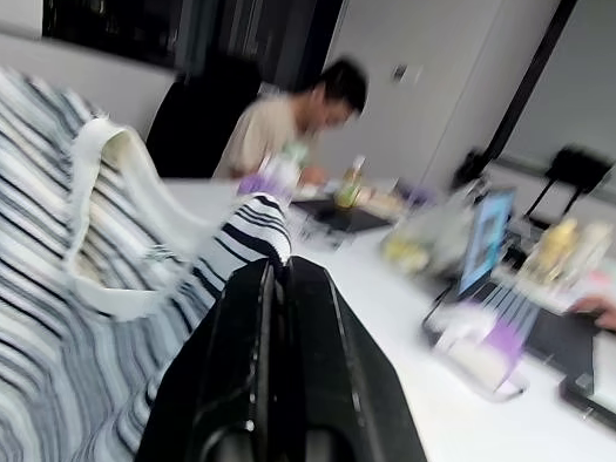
The camera depth at pixel (122, 263) is 17.3 cm.
The camera depth at pixel (459, 199) is 80.1 cm.
The camera depth at pixel (39, 222) is 17.5 cm.
The camera depth at pixel (46, 387) is 16.7 cm.
The camera depth at pixel (33, 198) is 17.5 cm.
